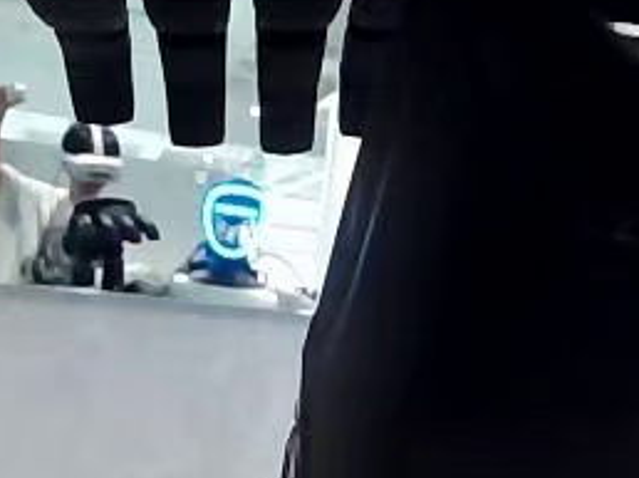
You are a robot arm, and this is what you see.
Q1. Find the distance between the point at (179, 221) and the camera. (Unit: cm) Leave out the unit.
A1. 55.7

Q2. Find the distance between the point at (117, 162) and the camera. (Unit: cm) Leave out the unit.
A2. 54.7

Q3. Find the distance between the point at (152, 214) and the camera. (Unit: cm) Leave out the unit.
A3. 55.1

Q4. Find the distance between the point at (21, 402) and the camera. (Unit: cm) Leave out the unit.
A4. 51.5

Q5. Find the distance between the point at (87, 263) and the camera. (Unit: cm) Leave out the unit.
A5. 53.4

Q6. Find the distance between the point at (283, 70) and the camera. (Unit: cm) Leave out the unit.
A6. 13.9

